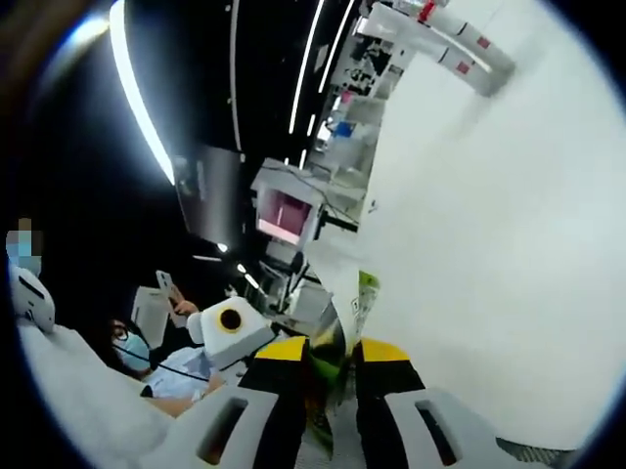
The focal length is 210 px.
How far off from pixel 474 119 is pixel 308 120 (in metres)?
5.979

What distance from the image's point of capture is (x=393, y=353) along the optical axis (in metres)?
0.084

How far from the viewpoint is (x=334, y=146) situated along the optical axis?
271.9 centimetres

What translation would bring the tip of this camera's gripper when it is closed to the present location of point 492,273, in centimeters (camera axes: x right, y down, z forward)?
(12.8, -3.2, 0.4)

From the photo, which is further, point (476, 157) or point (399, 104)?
point (399, 104)

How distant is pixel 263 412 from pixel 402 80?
1.094 metres

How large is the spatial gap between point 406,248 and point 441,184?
0.113m

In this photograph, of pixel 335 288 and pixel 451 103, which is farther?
pixel 451 103

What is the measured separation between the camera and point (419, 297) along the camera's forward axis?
0.229 meters

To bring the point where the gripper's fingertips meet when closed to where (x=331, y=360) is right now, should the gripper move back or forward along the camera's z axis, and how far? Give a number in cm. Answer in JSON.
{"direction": "back", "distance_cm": 3.8}

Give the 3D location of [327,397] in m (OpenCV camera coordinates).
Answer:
(0.000, 0.082, 0.090)

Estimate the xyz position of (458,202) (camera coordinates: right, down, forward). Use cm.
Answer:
(15.6, -5.0, 20.6)

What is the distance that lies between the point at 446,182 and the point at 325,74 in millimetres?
5977

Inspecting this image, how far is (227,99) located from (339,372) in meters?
3.450

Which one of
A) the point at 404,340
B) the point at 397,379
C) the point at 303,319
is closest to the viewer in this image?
the point at 397,379

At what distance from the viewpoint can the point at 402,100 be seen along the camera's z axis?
592 mm

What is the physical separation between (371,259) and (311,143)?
5.490 m

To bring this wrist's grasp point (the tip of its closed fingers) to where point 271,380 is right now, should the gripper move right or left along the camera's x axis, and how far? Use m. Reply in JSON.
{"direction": "left", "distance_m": 0.032}

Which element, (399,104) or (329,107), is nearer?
(399,104)

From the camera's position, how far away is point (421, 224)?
280mm

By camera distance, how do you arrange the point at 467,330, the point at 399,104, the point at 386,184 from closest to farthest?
1. the point at 467,330
2. the point at 386,184
3. the point at 399,104

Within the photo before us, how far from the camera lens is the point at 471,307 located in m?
0.142

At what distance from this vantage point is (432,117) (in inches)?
12.62

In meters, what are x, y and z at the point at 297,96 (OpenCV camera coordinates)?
(-0.717, -3.716, 4.145)

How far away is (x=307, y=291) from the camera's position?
182.3cm

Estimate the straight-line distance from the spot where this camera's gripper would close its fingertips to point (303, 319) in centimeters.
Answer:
178.9

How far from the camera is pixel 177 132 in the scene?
1.773m
